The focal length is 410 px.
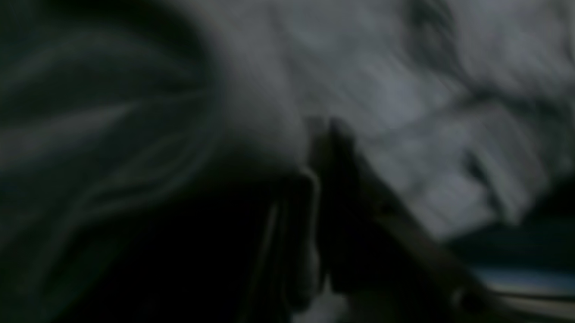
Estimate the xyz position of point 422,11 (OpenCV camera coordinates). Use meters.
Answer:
(0.096, -0.106, 0.289)

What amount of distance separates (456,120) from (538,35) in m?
0.16

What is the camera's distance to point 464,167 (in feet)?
0.98

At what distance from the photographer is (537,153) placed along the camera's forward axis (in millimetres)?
373

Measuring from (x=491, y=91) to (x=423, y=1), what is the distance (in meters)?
0.10

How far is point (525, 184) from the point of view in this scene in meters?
0.35

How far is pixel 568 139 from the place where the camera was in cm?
40.5

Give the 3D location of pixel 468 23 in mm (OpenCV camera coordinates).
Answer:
(145, -111, 324)

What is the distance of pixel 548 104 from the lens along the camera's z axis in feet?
1.25

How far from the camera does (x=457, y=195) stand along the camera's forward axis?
0.962 ft

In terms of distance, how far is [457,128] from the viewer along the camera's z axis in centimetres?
29.9

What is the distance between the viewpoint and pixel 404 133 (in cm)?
27.1

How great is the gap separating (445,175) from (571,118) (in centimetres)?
21.6

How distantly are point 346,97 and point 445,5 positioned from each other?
12.6cm

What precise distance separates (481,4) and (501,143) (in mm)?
119

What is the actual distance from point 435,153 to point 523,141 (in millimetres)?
132

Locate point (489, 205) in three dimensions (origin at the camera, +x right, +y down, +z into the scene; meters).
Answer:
(0.157, 0.034, 0.314)

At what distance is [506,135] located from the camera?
344mm
